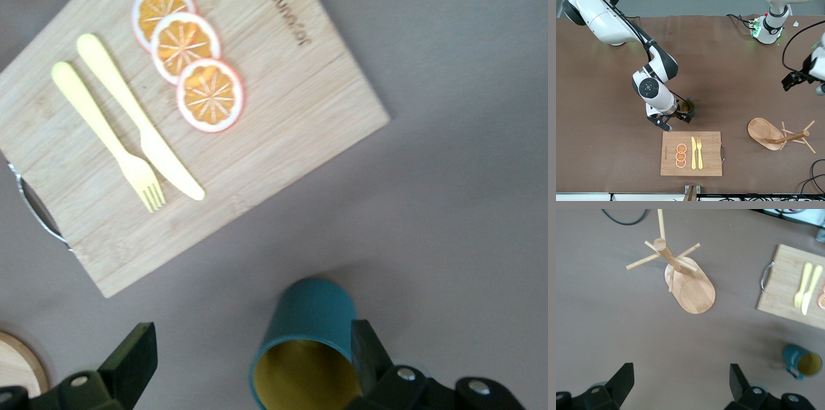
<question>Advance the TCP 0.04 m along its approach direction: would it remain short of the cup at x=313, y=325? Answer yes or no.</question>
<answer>Yes.</answer>
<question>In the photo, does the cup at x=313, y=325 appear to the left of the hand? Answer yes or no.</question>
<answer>No.</answer>
